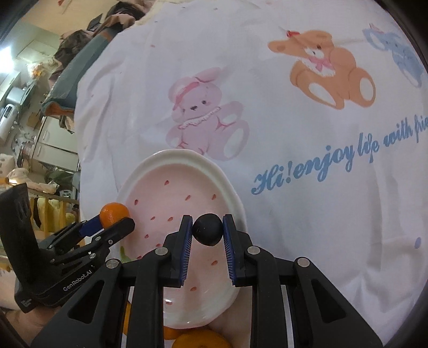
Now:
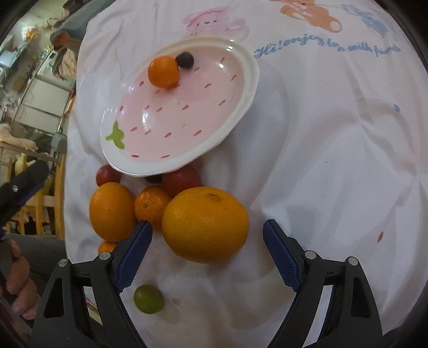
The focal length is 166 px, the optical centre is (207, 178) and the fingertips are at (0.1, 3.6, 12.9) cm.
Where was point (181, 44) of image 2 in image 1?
[166, 157]
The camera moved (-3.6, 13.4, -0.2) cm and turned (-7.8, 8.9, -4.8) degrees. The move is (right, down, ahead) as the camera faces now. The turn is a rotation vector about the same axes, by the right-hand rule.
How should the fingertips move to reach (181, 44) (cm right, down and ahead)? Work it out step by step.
Match in image 1: (166, 157)
Lens distortion: too large to triangulate
Depth ≈ 17.3 cm
Right of the camera ≈ -3.7 cm
Down from the camera ≈ -18.8 cm
From the fingertips = (right, down, depth) − fingertips = (-3.7, -18.8, 17.3) − (0.1, 3.6, 12.9) = (-3.8, -22.4, 4.4) cm
Between the fingers? no
